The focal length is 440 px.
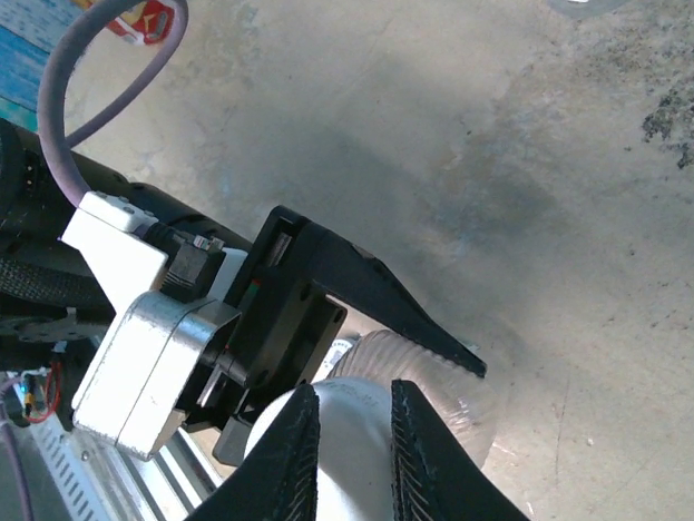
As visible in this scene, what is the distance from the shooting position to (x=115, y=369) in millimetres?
113

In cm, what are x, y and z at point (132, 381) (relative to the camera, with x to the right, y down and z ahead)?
(-5.5, 3.1, 11.2)

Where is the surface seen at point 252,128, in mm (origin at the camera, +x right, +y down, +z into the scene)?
(-87, -121, 400)

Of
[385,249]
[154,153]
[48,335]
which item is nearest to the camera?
[48,335]

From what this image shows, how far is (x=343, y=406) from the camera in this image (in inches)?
3.82

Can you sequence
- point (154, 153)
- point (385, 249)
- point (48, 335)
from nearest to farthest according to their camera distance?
point (48, 335) < point (385, 249) < point (154, 153)

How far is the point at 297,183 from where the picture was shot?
0.367 metres

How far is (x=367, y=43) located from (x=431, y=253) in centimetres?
19.0

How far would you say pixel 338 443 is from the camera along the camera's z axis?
94mm

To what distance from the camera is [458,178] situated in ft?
1.008

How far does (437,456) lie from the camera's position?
2.46 inches

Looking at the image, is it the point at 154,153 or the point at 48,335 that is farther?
the point at 154,153

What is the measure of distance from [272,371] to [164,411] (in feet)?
0.243

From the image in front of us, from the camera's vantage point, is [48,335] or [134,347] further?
[48,335]

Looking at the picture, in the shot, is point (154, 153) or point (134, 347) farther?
point (154, 153)

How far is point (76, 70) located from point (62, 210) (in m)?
0.503

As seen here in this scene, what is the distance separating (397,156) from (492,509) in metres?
0.301

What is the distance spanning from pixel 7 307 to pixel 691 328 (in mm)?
357

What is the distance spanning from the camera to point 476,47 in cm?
32.0

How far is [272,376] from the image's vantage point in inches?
7.38

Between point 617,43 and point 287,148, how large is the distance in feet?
0.825

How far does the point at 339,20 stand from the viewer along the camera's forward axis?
0.380 m

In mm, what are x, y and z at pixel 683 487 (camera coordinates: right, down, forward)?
(175, 118, 224)
